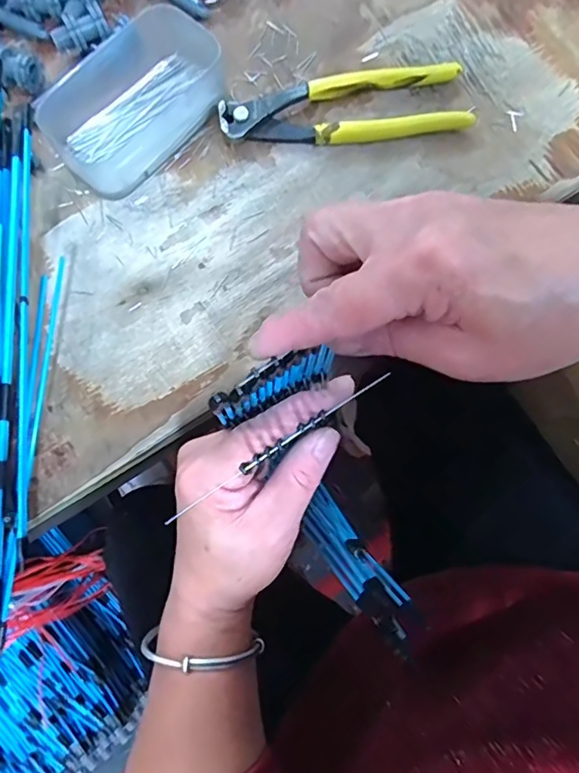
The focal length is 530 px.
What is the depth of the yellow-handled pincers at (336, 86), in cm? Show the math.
Edge pixels: (217, 106), (460, 72)
Physical size: about 16.2 cm
Size in the image = sqrt((460 - 217)^2 + (106 - 72)^2) = 245 px
Depth = focal length * physical size / size in the image = 530 * 16.2 / 245 = 35.0 cm
